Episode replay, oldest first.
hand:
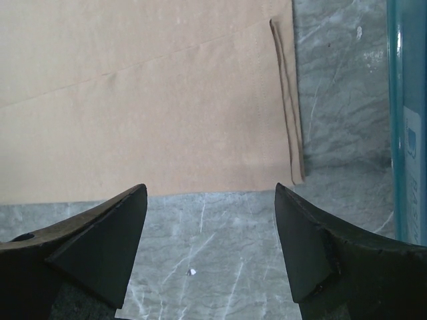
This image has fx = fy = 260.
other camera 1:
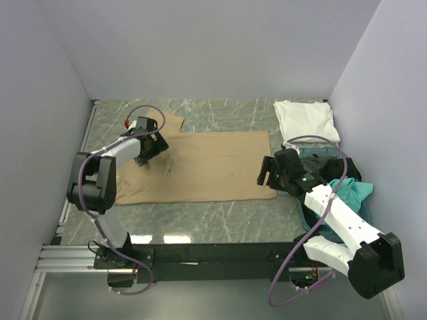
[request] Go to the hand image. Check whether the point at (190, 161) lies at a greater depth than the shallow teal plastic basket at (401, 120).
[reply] Yes
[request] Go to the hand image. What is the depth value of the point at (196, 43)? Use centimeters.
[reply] 22
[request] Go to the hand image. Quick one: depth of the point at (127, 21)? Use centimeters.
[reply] 23
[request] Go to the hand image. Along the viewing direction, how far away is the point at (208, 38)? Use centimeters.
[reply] 22
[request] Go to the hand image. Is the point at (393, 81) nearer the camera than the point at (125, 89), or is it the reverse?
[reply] point at (393, 81)
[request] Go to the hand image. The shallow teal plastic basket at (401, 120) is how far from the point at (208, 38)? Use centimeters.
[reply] 16
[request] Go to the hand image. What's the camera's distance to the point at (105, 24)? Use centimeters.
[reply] 24
